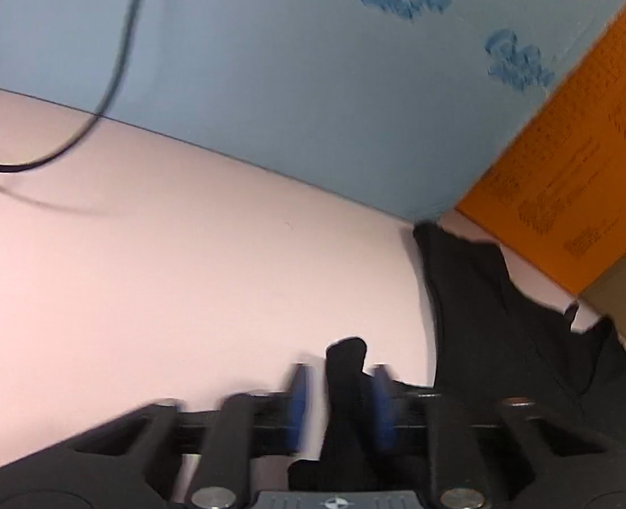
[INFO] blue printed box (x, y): (x=280, y=45)
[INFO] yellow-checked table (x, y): no yellow-checked table in this image
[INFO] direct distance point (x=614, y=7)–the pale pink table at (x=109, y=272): 31.3 cm
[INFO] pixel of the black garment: (x=507, y=335)
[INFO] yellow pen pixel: yellow pen not visible
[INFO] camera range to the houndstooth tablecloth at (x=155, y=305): not in this picture
